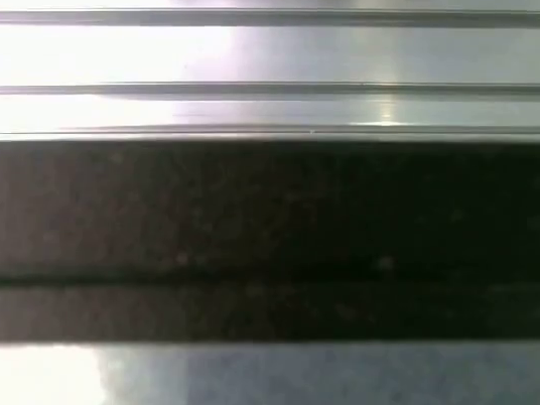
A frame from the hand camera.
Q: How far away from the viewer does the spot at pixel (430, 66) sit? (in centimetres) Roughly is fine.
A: 21 centimetres
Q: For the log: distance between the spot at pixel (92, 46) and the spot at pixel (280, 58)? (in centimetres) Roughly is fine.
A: 10 centimetres
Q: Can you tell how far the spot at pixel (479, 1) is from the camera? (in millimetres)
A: 218 millimetres
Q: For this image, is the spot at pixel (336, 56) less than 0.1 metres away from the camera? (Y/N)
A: N
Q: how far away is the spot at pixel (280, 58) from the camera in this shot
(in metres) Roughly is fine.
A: 0.21 metres
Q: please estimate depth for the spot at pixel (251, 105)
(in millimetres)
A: 206 millimetres
